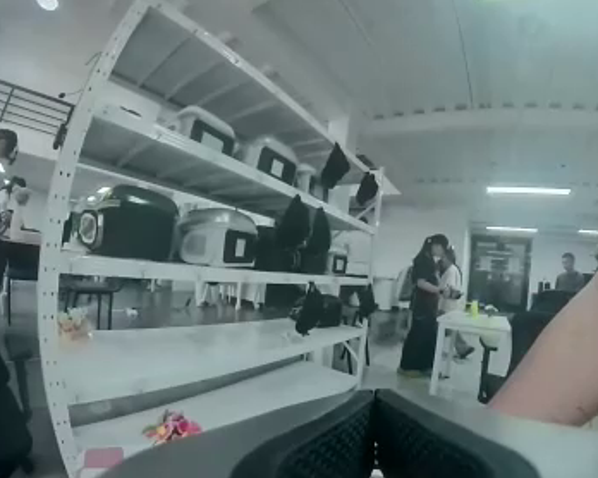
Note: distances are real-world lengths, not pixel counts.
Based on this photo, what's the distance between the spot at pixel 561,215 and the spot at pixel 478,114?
~3.88 metres
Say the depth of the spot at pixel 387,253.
~5.41 metres
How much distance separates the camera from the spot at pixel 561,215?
~3.66 metres
